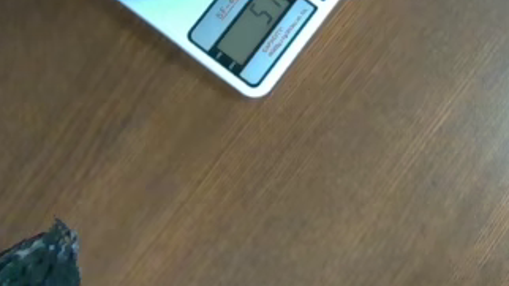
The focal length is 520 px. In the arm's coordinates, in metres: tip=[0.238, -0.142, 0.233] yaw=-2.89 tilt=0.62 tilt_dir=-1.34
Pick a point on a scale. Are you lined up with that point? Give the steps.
Scale: pixel (244, 13)
Where the gripper would land if it went straight down: (313, 197)
Offset right in the image ≈ -0.047 m
Offset up in the image ≈ 0.115 m
Image right, in the arm's axes = (cos(yaw), sin(yaw)) = (cos(-2.89), sin(-2.89)) = (-0.969, -0.249)
Image up, in the arm's axes = (-sin(yaw), cos(yaw)) = (0.249, -0.969)
Move = offset right · image right + offset up · image up = -0.047 · (-0.969, -0.249) + 0.115 · (0.249, -0.969) = (0.074, -0.100) m
Goal = tip + move = (0.238, -0.142) + (0.074, -0.100) = (0.312, -0.242) m
Distance to move = √(0.074² + (-0.100)²) = 0.124 m
Lined up (within 0.02 m)? 0.124 ≥ 0.02, so no
